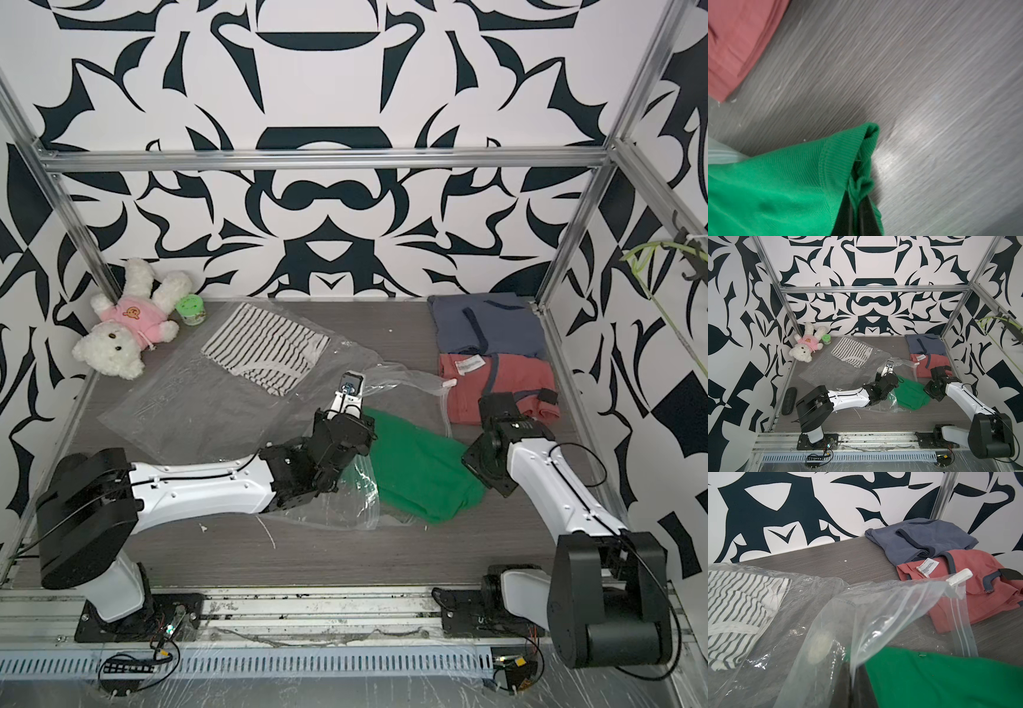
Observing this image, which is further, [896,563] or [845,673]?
[896,563]

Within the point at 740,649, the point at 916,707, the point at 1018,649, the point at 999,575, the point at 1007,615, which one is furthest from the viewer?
the point at 999,575

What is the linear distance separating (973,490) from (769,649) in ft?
2.495

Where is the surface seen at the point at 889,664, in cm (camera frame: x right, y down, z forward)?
(3.8, 11.3, 25.2)

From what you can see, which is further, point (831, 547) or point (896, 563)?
point (831, 547)

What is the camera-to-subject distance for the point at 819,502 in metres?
0.444

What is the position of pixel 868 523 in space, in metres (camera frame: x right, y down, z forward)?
(0.010, -0.236, 0.570)

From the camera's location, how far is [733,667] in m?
0.231

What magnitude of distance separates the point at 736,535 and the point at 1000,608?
0.685m

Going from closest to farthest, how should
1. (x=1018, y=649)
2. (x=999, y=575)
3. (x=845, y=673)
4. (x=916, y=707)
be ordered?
(x=845, y=673), (x=916, y=707), (x=1018, y=649), (x=999, y=575)

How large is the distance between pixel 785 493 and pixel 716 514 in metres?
0.184

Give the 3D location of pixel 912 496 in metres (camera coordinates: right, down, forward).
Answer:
(0.178, -0.336, 0.592)

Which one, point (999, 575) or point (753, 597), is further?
point (999, 575)

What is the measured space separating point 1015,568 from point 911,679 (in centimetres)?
51.7

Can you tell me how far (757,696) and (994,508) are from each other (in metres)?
0.764

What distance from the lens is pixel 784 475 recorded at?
36.6 cm

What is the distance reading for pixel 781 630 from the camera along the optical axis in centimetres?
28.2

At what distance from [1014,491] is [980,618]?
1.284ft

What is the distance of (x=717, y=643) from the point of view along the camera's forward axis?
0.250m

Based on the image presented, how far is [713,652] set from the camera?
0.789 feet

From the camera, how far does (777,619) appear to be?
0.296 meters

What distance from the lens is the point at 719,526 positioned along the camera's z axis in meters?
0.362

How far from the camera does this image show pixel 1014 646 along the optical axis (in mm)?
313
